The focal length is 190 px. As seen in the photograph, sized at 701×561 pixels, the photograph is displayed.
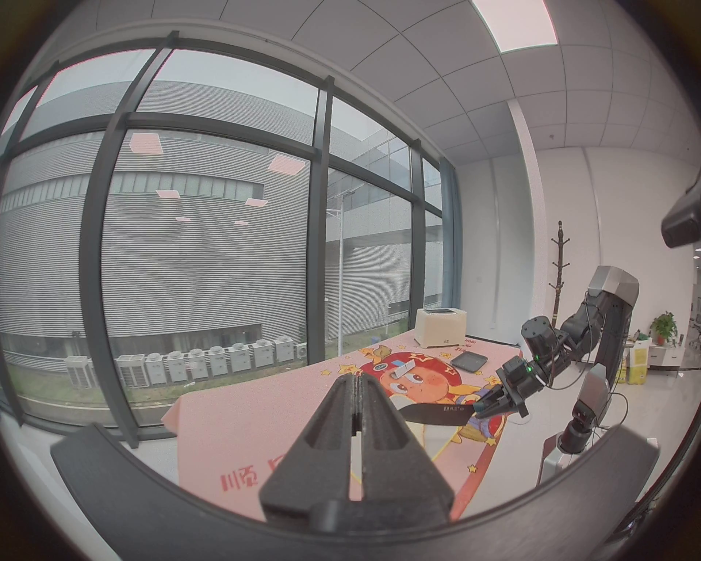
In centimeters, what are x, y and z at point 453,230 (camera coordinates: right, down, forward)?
(153.4, -70.5, 254.9)

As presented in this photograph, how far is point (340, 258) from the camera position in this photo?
5.179ft

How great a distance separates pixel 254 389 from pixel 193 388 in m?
0.943

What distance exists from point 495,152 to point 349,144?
227.9 centimetres

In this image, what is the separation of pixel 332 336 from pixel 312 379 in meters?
1.034

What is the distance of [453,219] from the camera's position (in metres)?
2.556

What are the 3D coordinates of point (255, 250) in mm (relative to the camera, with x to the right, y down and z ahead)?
(-624, -185, 1189)

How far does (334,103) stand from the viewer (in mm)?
1449

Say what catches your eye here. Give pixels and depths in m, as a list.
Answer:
- white toaster (440,325): 0.786 m
- small dark plate (468,361): 0.625 m

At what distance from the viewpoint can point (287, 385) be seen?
19.99 inches

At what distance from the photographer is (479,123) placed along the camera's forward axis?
157.5 cm

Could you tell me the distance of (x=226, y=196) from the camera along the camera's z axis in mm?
1030

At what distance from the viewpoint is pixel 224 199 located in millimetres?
1025

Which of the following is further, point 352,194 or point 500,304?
point 500,304

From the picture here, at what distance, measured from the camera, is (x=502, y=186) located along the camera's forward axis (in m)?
2.163

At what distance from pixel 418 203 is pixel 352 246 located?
1.227m

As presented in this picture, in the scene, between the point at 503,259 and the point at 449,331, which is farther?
the point at 503,259
